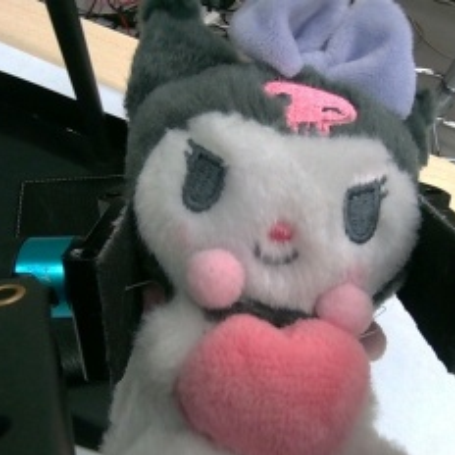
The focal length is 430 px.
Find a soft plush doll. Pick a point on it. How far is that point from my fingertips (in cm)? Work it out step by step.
Where the fingertips would meet: pixel (268, 259), depth ≈ 11.2 cm
Soft plush doll: pixel (273, 161), depth ≈ 7.8 cm
Forward = object depth - fingertip depth = 7.8 - 11.2 = -3.4 cm
Right of the fingertips ≈ -0.2 cm
Down from the fingertips ≈ -2.0 cm
Total distance = √(forward² + right² + down²) = √((-3.4)² + (-0.2)² + (-2.0)²) = 3.9 cm
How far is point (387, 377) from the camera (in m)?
0.215
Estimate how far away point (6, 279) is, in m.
0.073
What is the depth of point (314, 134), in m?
0.082
